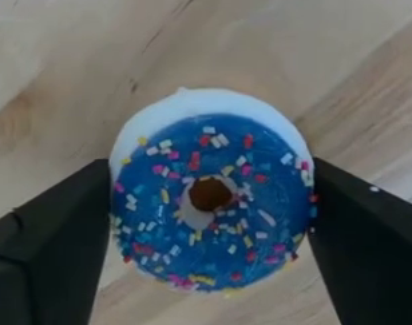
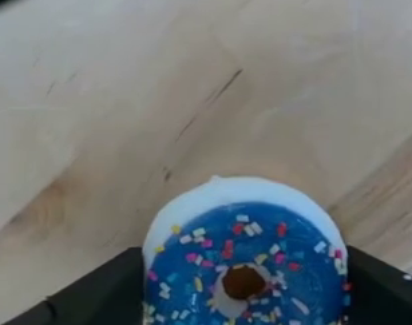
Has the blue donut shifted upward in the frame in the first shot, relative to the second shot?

yes

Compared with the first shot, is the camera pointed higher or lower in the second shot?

higher

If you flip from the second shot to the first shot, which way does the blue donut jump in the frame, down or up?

up

